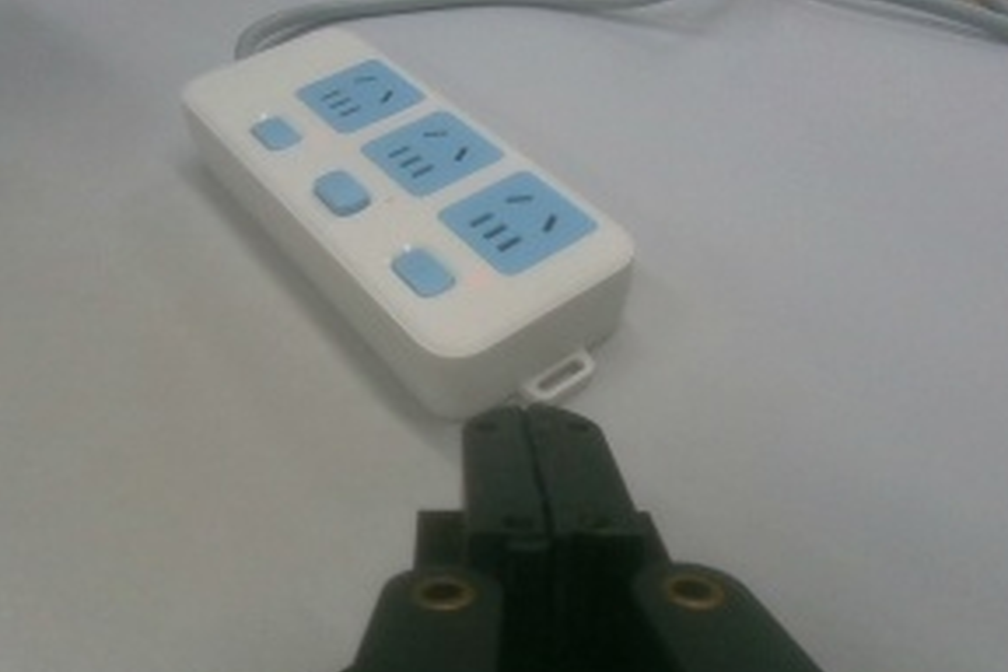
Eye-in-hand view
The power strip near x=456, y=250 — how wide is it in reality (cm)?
Around 7.4 centimetres.
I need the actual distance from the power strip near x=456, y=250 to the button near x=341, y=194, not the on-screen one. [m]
Around 0.041 metres.
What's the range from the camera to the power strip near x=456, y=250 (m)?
Around 0.212 metres.
